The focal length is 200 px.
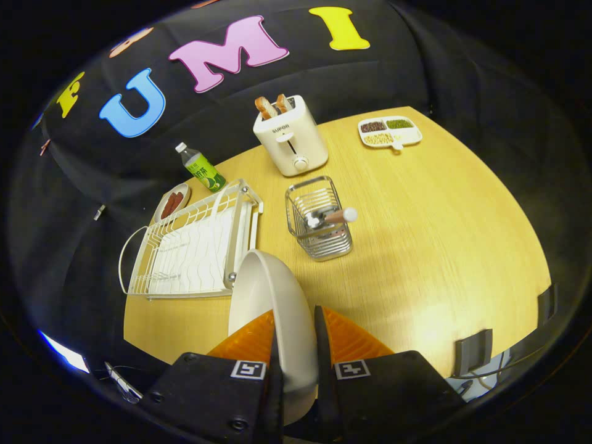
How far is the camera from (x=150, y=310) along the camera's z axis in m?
0.400

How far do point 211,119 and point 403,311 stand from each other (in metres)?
0.783

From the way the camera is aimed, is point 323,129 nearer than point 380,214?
No

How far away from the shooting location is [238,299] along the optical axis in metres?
0.214

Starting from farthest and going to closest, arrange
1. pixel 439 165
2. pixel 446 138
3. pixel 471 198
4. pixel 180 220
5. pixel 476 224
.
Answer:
1. pixel 180 220
2. pixel 446 138
3. pixel 439 165
4. pixel 471 198
5. pixel 476 224

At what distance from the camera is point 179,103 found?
48.9cm

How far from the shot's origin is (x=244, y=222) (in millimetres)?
386

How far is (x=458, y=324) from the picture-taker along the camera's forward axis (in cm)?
16.2

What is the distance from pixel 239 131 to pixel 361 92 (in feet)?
1.526

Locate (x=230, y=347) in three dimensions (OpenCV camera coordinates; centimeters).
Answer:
(-3.3, 7.1, 7.9)

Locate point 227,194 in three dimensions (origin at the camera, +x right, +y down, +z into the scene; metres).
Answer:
(-0.144, -0.066, 0.403)

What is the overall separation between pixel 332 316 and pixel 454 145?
505 mm

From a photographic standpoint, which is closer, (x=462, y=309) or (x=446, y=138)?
(x=462, y=309)

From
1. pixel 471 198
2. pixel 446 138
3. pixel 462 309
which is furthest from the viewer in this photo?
pixel 446 138

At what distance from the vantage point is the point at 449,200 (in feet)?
0.896

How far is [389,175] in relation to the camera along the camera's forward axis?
35.6 cm

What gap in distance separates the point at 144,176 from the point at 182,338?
0.790 m

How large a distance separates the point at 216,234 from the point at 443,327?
0.468 m

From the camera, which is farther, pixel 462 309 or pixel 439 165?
pixel 439 165

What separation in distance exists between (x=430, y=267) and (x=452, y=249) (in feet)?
0.160

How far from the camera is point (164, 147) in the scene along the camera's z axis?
0.617m

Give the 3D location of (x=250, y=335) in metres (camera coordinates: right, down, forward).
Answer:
(-0.026, 0.071, 0.092)

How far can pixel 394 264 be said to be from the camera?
0.255 meters
